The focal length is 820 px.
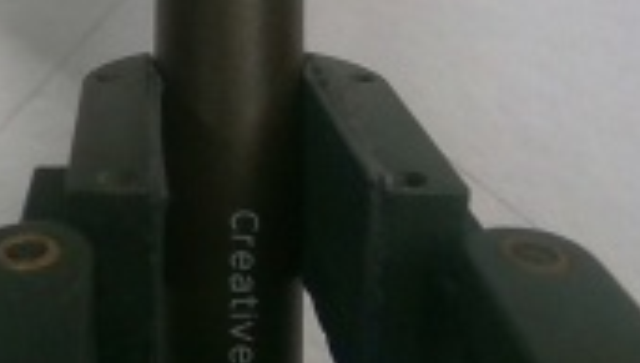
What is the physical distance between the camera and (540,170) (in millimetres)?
177

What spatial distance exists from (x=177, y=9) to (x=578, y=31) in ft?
0.405

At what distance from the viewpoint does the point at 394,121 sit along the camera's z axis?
0.089 meters

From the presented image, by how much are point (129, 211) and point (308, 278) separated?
28 mm

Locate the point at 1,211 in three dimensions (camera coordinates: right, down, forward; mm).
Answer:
(-61, 6, 149)

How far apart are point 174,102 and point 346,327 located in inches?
1.13

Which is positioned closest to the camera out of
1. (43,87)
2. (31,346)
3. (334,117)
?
(31,346)

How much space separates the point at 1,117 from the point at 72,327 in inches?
4.11

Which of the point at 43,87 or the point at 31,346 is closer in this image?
the point at 31,346

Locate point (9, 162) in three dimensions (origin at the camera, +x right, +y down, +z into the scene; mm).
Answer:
(-60, -3, 151)

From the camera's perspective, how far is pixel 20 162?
15.1 cm

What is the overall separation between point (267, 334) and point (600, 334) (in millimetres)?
36

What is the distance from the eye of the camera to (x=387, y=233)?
0.253ft

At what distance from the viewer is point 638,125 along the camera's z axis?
184 millimetres

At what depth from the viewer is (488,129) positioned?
0.578 ft

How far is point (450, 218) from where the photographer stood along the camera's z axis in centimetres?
7.8

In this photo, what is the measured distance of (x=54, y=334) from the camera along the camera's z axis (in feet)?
0.194

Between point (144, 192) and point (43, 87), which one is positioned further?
point (43, 87)

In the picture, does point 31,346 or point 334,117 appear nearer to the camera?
point 31,346

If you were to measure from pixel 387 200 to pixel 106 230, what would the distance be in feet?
0.083

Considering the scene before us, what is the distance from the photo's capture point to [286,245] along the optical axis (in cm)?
9.3

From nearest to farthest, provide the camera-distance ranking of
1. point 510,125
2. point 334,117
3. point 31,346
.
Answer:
point 31,346 → point 334,117 → point 510,125

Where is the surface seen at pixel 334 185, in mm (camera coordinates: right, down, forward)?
(1, 0, 85)
